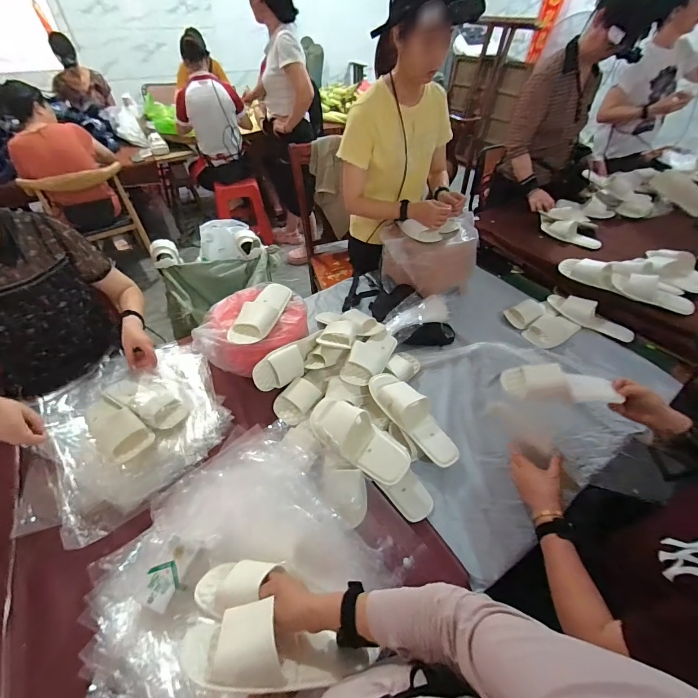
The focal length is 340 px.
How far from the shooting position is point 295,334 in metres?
0.94

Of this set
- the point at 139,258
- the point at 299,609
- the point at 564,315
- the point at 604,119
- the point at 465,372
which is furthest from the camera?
the point at 139,258

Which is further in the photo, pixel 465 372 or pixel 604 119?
pixel 604 119

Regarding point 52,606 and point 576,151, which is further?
point 576,151

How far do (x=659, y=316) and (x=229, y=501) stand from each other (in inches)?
47.74

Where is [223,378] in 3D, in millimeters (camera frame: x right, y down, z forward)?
(-346, 81, 945)

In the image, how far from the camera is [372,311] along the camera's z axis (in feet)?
3.69

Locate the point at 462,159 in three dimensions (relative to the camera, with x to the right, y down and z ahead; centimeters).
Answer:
(61.5, -102.6, 184.9)

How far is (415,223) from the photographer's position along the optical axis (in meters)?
1.07

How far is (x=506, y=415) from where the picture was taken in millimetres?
785

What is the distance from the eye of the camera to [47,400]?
2.774ft

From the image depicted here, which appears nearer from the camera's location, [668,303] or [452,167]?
[668,303]

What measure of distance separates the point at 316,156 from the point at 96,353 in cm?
115.5

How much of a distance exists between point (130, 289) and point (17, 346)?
0.31 meters

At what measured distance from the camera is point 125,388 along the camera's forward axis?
88.0 cm

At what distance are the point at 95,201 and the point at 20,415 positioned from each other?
1.53 m

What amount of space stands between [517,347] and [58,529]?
3.885ft

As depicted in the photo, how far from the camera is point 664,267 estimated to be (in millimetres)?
1093

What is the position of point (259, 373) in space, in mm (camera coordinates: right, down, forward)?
(-231, 65, 888)

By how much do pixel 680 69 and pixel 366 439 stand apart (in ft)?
6.39

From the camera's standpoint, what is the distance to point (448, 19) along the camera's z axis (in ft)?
2.55

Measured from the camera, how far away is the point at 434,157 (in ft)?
3.80

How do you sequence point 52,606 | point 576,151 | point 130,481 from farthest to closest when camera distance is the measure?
1. point 576,151
2. point 130,481
3. point 52,606
